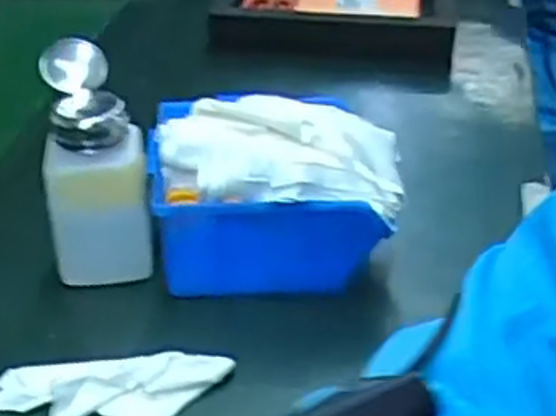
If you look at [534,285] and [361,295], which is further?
[361,295]

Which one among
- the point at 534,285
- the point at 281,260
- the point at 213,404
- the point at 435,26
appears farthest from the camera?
the point at 435,26

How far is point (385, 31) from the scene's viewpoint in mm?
743

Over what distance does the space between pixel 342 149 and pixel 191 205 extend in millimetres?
89

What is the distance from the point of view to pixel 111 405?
0.439m

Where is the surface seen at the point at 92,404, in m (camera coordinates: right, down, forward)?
(-0.089, 0.094, 0.439)

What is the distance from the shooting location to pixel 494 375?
0.326 metres

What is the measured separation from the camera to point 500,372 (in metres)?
0.328

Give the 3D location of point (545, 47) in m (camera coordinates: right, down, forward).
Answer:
(0.300, -0.181, 1.000)

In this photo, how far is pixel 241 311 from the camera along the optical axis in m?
0.493

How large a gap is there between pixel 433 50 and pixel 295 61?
0.392ft

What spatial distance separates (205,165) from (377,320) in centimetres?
13.5

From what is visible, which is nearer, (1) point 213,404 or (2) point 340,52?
(1) point 213,404

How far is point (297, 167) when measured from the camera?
0.473 meters

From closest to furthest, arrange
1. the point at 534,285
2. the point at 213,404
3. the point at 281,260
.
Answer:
1. the point at 534,285
2. the point at 213,404
3. the point at 281,260

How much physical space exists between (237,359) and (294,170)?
101 millimetres

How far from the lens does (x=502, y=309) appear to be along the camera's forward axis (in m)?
0.340

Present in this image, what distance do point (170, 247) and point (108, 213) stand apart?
0.038m

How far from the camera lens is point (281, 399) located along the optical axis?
0.463m

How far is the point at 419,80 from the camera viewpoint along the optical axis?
28.80 inches

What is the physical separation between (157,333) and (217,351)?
0.035 metres

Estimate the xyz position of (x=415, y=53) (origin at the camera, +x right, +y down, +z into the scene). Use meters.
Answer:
(0.113, -0.127, 0.737)

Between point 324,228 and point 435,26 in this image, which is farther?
point 435,26
